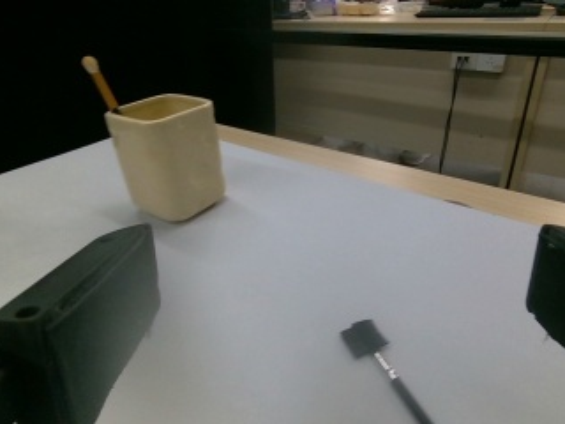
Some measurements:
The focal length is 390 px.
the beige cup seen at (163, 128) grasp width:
98 mm
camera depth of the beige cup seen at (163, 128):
340 mm
